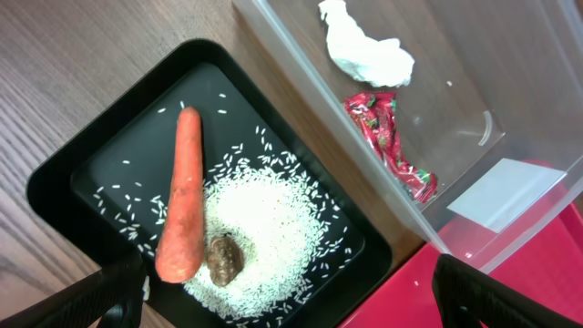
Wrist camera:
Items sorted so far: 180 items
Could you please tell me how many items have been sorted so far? So far, 180 items have been sorted.
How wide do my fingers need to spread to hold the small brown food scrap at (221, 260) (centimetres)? Roughly 3.2 cm
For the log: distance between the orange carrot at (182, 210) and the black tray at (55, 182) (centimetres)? Roughly 10.7 cm
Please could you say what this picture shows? It shows a black tray with a carrot, a brown lump and white grains, next to a clear bin holding a crumpled tissue and a red wrapper.
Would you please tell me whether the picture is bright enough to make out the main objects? Yes, the lighting is bright enough to see the main objects clearly.
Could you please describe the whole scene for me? A black tray on a wood-grain surface holds a carrot, a small brown lump and a scattering of white rice-like grains. Beside it is a clear plastic bin containing a crumpled white tissue, a shiny red wrapper and a flat white piece. Dark gripper fingers show at the bottom corners, and there is a bright pinkish-red surface at the lower right.
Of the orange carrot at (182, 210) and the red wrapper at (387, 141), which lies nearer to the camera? The orange carrot
